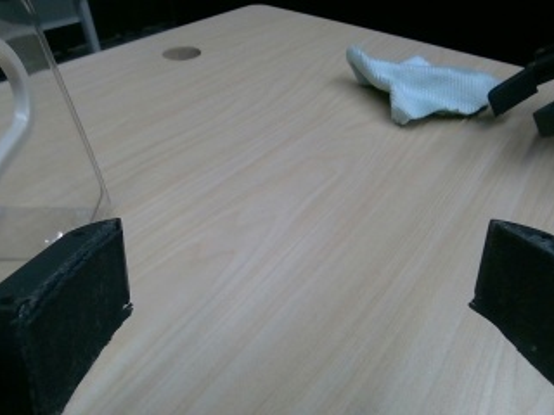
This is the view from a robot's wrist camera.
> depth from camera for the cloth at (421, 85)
approximately 0.391 m
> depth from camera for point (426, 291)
approximately 0.222 m
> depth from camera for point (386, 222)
approximately 0.263 m
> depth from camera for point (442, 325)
approximately 0.205 m
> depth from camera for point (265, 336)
approximately 0.198 m
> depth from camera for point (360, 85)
approximately 0.422 m
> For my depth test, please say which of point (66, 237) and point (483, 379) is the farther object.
point (483, 379)
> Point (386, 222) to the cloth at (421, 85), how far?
approximately 0.201 m
